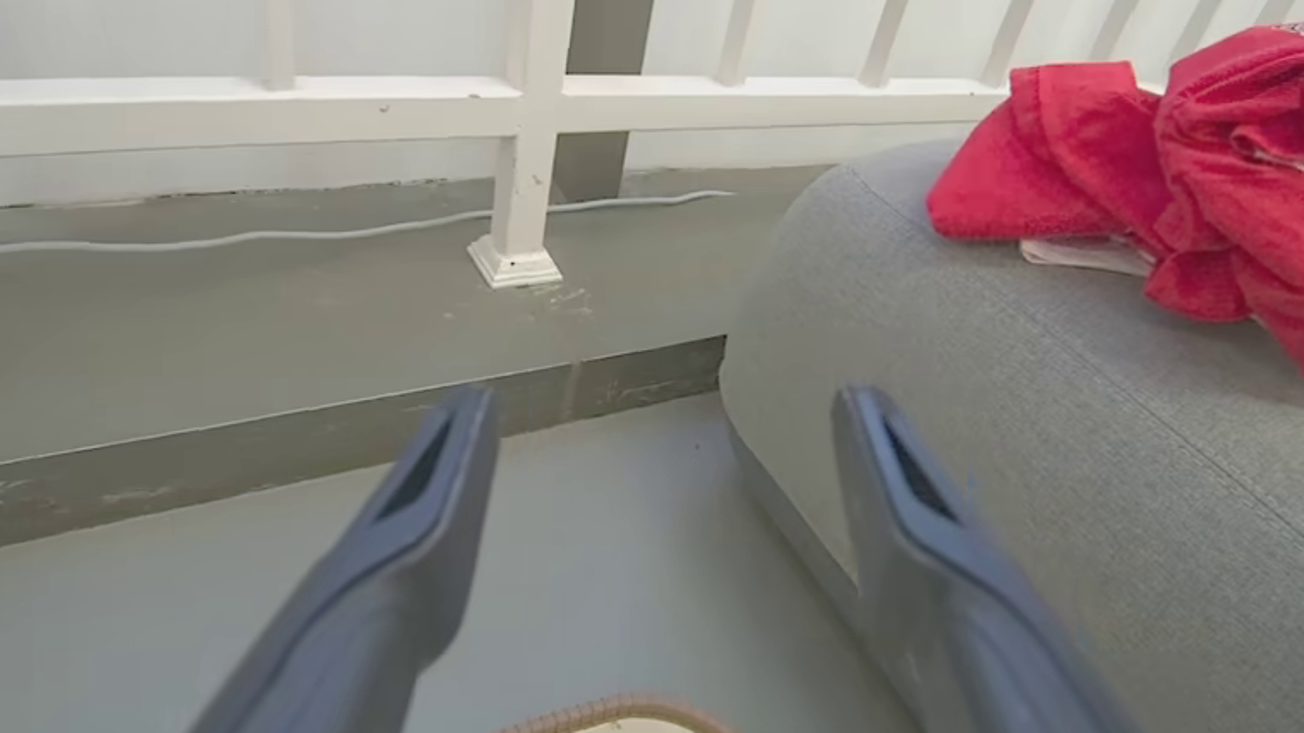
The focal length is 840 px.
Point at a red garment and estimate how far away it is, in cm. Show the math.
Pixel: (1282, 248)
Edge pixels: (1161, 305), (1272, 26)
Span in the image = √((1272 - 1161)² + (305 - 26)²) = 300 px
Real span ≈ 13.3 cm
Depth = focal length × real span / span in the image = 840 × 13.3 / 300 = 37.2 cm
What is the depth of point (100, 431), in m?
0.570
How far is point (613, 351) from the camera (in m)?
0.750
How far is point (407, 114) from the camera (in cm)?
65.9
